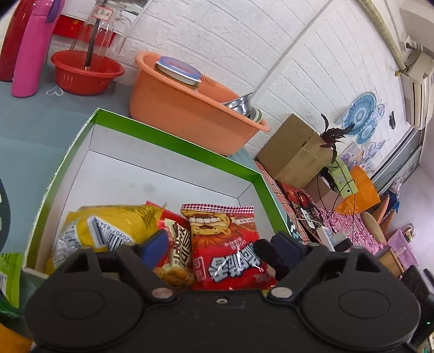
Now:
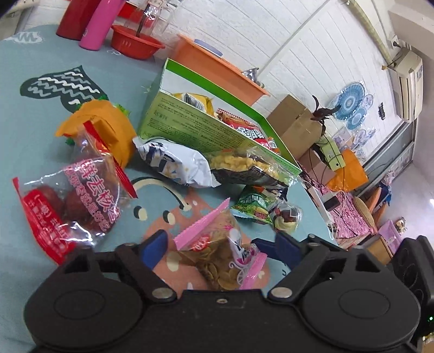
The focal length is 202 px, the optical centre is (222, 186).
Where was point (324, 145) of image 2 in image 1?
[333, 169]
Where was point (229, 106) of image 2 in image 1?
[207, 167]
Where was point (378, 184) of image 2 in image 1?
[386, 192]
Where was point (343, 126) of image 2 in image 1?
[352, 141]
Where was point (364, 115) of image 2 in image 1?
[374, 126]
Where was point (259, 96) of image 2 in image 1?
[254, 133]
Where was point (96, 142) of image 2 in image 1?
out of view
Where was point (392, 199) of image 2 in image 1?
[400, 206]
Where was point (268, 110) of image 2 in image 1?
[268, 133]
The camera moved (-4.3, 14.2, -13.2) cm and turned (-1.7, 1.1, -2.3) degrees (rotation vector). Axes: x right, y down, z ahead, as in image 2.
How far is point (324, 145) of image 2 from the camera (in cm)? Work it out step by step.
In image 1: (333, 169)
Lens distortion: too large to triangulate
Estimated depth: about 100.2 cm
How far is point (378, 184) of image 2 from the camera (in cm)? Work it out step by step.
In image 1: (386, 192)
Lens distortion: too large to triangulate
Estimated depth: about 226.1 cm
